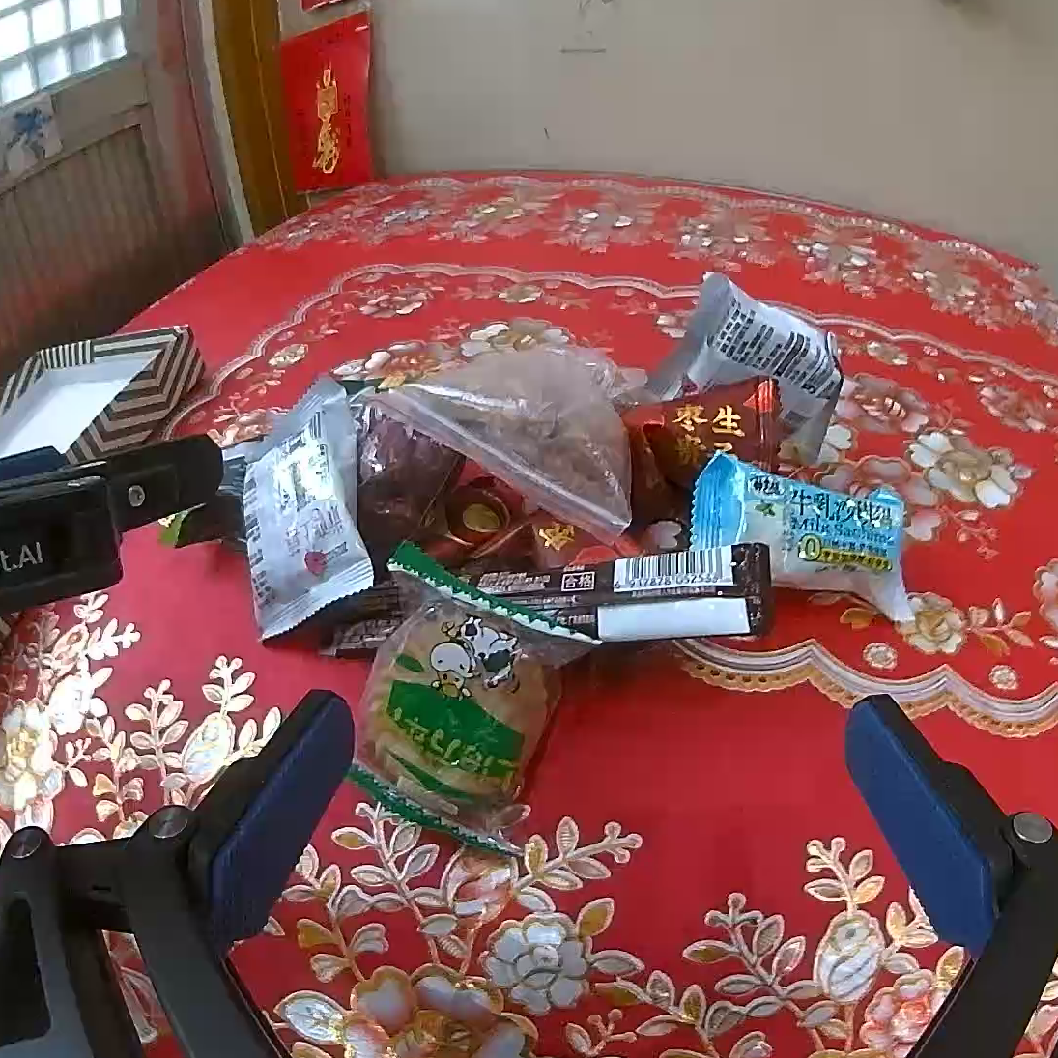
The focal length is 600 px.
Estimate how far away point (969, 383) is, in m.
0.301
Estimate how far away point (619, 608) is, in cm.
16.0
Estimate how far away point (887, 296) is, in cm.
37.8
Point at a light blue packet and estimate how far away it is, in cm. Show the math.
Location: (834, 541)
Opposite edges: (792, 586), (823, 488)
Span in pixels = √((823 − 792)² + (586 − 488)²) = 103 px
Physical span ≈ 3.3 cm
Depth = focal length × physical span / span in pixels = 600 × 3.3 / 103 = 19.2 cm
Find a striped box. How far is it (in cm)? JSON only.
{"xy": [157, 388], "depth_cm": 27.0}
